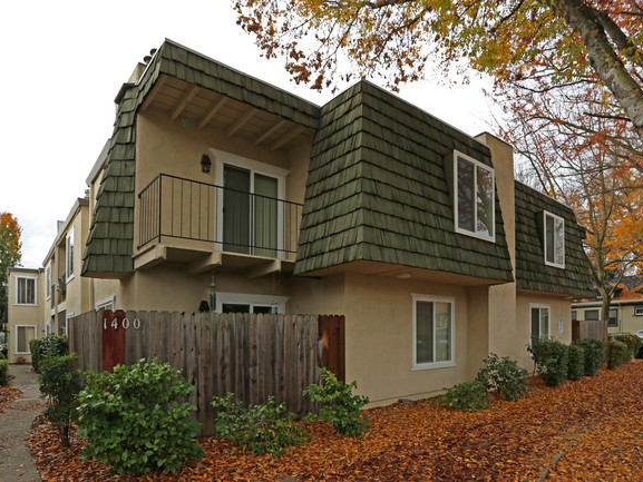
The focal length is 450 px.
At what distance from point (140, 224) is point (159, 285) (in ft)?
3.98

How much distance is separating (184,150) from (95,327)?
14.0ft

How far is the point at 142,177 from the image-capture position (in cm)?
828

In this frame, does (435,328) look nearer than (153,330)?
No

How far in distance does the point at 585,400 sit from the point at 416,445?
5.70 metres

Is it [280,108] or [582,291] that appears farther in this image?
[582,291]

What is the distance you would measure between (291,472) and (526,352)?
10.5 metres

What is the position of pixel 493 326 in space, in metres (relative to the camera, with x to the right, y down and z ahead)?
(4.03, 2.02, 10.62)

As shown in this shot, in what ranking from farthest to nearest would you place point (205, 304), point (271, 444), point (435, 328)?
point (435, 328) → point (205, 304) → point (271, 444)

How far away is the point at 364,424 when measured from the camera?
6.65 m

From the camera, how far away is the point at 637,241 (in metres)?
21.7

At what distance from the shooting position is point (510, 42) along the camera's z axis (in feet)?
31.1

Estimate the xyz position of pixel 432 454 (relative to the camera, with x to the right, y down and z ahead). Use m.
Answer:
(1.41, 2.70, 5.70)

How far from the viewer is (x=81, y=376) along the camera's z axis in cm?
557

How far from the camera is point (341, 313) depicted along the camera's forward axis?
8326mm

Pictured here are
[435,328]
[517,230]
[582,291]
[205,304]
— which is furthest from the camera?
[582,291]

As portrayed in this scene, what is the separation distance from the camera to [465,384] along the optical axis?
29.1 feet

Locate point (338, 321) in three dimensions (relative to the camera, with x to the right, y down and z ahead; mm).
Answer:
(297, 1429, 8013)

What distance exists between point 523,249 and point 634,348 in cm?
1039

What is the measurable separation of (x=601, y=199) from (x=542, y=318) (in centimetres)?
1163

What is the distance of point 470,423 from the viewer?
7457mm

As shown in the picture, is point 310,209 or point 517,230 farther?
point 517,230

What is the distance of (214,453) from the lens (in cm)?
551
